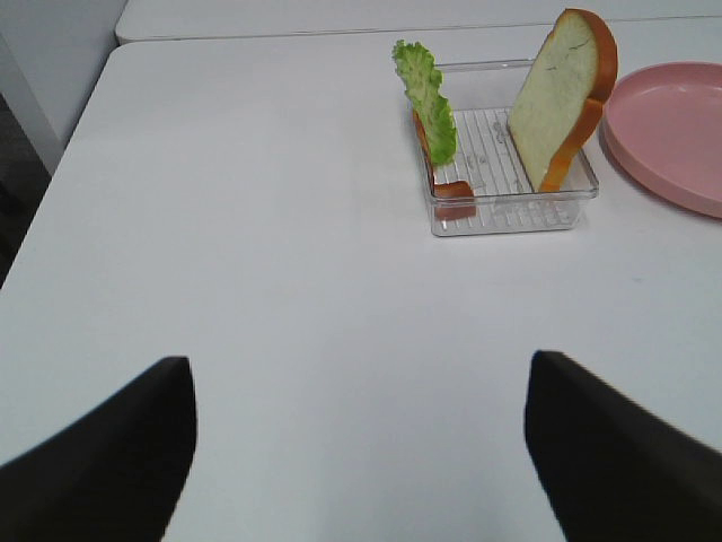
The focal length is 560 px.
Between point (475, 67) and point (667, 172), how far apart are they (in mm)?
202

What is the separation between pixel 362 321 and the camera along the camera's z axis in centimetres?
41.9

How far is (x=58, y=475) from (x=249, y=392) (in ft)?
1.046

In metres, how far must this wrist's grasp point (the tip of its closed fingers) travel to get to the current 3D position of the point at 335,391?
0.270

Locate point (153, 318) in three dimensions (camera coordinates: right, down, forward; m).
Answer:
(-0.155, 0.055, 0.423)

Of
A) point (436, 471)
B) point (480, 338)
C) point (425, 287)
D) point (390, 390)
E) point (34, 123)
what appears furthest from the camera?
point (34, 123)

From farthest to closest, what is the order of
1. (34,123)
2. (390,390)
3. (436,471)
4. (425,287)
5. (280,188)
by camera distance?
(34,123) > (280,188) > (425,287) > (390,390) > (436,471)

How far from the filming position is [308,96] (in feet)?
1.986

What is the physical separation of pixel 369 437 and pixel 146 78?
481 mm

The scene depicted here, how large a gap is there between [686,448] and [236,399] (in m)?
0.335

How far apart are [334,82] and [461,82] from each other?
14.4cm

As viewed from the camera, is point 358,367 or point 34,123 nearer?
point 358,367

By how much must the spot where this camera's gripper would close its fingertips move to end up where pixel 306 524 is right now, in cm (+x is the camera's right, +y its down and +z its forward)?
(-3.1, 13.1, 20.7)

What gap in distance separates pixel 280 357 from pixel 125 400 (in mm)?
310

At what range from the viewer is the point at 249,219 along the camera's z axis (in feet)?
1.602

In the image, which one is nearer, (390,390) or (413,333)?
(390,390)

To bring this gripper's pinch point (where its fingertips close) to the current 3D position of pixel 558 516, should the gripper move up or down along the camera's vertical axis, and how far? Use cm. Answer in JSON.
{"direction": "down", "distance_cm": 2.0}

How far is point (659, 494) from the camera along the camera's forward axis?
0.241 ft

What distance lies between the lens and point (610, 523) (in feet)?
0.286

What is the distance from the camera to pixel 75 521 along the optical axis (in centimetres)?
7.2

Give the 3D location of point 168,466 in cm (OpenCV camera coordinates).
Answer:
(-3.5, 4.1, 10.4)

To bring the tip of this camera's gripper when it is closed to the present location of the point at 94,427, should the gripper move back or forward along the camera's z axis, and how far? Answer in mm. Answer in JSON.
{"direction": "back", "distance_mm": 34}

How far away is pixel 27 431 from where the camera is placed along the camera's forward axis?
368 mm

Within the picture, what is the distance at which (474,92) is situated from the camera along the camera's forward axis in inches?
22.51

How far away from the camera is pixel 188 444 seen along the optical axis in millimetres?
116

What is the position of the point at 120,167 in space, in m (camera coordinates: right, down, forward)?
(-0.228, -0.075, 0.535)

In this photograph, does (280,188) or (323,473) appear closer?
(323,473)
